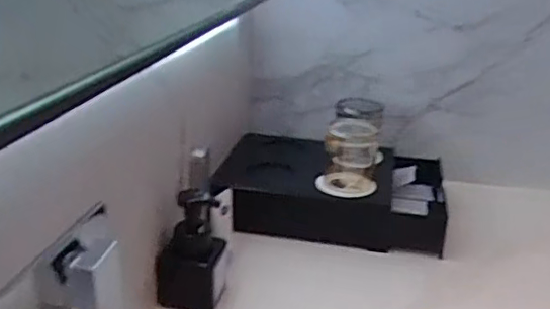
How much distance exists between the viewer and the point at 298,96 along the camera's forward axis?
109.6 cm

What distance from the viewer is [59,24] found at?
3.545 ft

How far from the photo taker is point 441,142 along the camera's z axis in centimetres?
105.9

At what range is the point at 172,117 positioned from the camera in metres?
0.69

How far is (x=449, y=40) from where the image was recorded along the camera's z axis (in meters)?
0.96

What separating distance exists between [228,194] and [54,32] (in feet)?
1.77

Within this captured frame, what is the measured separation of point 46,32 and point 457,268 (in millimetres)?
831

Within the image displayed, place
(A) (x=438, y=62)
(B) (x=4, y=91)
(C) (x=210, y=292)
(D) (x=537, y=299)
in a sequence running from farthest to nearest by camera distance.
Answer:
(B) (x=4, y=91)
(A) (x=438, y=62)
(D) (x=537, y=299)
(C) (x=210, y=292)

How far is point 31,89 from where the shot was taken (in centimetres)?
113.0

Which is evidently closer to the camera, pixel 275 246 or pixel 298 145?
pixel 275 246

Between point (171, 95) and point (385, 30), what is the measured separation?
509mm

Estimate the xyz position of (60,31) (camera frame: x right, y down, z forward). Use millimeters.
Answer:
(-403, -231, 1086)

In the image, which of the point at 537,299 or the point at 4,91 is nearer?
the point at 537,299

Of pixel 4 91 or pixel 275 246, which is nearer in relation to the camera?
pixel 275 246

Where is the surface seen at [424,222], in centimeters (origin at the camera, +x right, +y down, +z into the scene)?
(21.4, 9.8, 83.1)

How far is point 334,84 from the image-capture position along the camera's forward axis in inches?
42.08

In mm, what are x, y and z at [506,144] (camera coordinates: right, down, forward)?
(422, -18, 1056)

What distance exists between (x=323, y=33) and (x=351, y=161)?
309 mm

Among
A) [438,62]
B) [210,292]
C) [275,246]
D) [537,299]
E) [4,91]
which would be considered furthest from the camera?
[4,91]

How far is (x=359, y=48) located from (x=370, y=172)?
0.31 m

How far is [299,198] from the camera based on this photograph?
821 millimetres

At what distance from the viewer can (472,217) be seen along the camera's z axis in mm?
941

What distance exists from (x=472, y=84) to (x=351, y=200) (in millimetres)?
367
